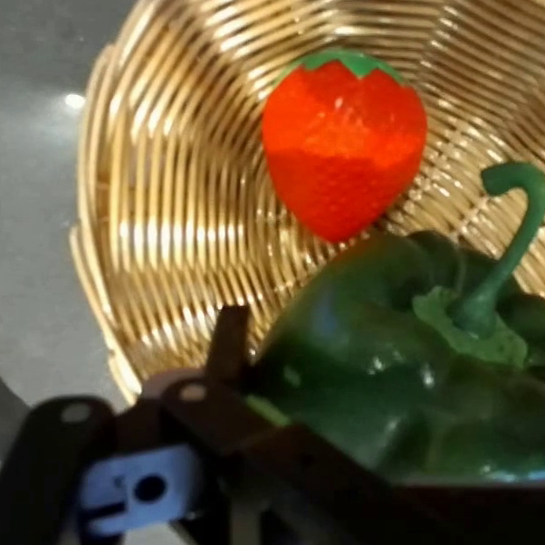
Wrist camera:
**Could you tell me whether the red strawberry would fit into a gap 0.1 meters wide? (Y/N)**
Y

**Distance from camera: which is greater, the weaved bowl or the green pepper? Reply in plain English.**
For the weaved bowl versus the green pepper, the deeper object is the weaved bowl.

